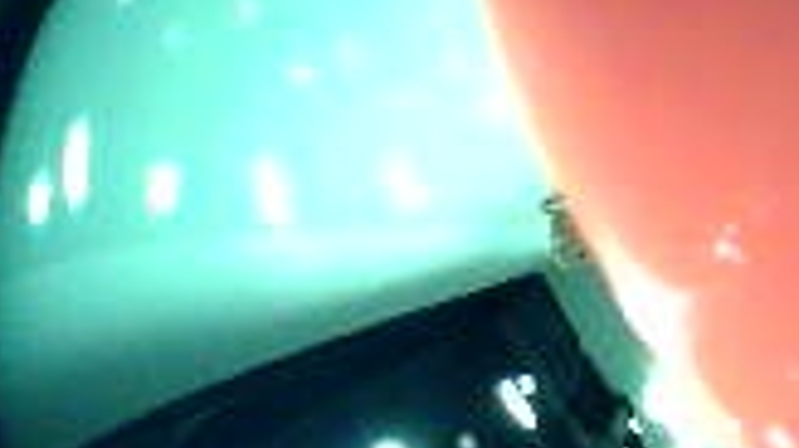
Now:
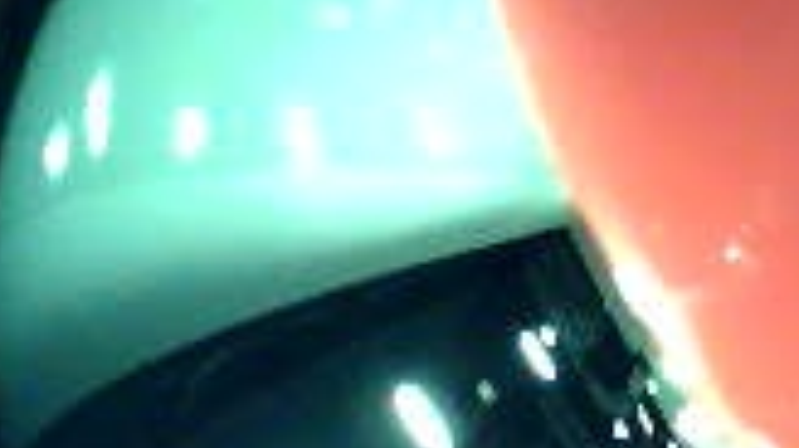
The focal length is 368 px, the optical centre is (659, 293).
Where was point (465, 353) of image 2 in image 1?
[445, 405]
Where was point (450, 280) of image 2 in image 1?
[428, 330]
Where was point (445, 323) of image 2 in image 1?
[425, 374]
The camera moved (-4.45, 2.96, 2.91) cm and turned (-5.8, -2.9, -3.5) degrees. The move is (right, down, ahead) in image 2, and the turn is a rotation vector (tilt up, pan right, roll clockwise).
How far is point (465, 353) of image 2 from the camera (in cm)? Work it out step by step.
Same point in image 1: (445, 405)
Lens distortion: too large to triangulate
Depth by eye ≈ 356.1 cm
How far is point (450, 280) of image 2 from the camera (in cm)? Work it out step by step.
Same point in image 1: (428, 330)
Lens distortion: too large to triangulate
Depth by eye ≈ 390.1 cm
